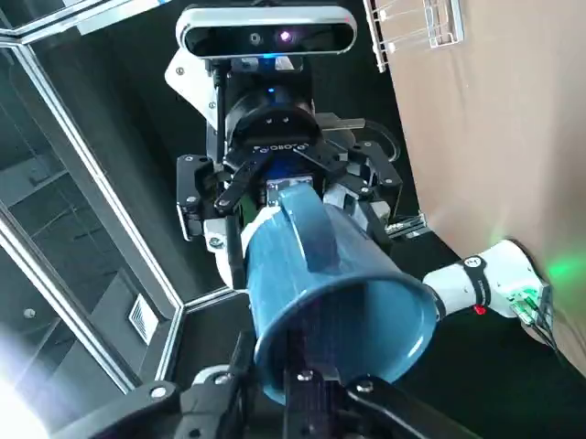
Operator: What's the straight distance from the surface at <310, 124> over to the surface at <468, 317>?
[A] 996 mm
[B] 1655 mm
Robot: A
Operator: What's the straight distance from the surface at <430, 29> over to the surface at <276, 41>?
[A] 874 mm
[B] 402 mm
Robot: A
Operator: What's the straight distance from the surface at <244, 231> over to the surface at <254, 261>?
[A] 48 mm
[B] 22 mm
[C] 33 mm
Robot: A
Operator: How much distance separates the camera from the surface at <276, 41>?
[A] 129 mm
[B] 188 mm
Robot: B
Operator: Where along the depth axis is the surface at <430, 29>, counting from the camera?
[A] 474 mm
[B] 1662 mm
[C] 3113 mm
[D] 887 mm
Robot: D
